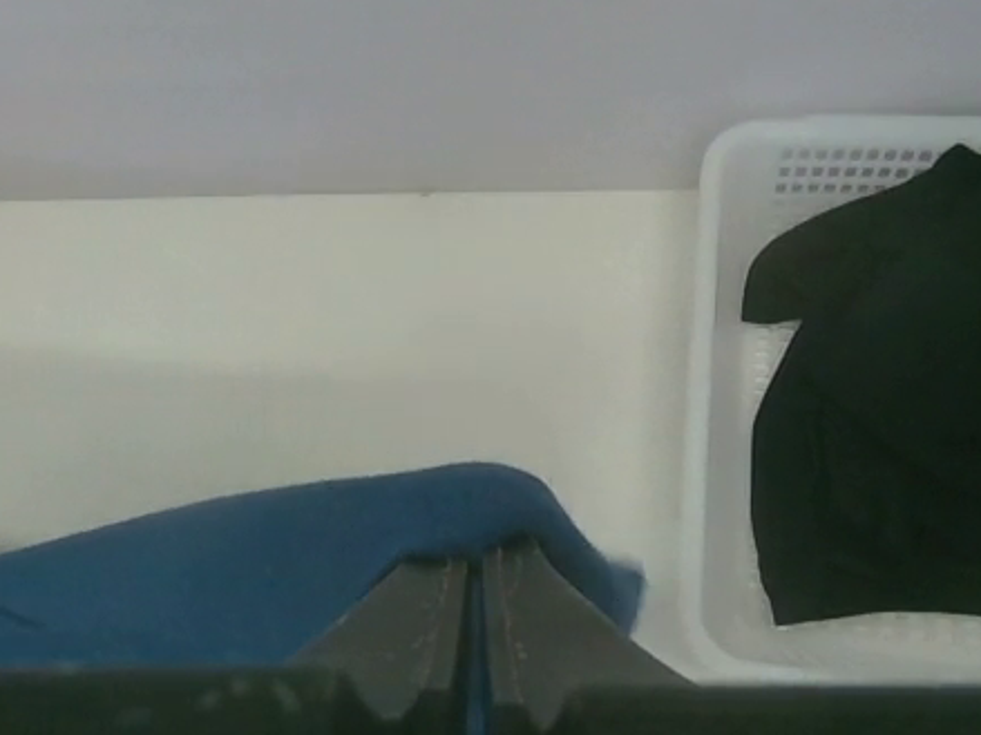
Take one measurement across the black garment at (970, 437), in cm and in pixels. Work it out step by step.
Physical span ≈ 28.9 cm
Edge pixels: (964, 148), (974, 612)
Apparent span = √((974 - 964)² + (612 - 148)²) = 464 px
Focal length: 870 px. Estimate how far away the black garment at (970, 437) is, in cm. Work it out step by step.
Depth = focal length × physical span / apparent span = 870 × 28.9 / 464 = 54.2 cm
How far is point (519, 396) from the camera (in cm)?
62.9
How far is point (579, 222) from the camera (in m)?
0.678
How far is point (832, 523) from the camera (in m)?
0.535
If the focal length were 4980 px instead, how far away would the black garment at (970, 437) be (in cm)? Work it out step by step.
Depth = focal length × physical span / apparent span = 4980 × 28.9 / 464 = 310.2 cm
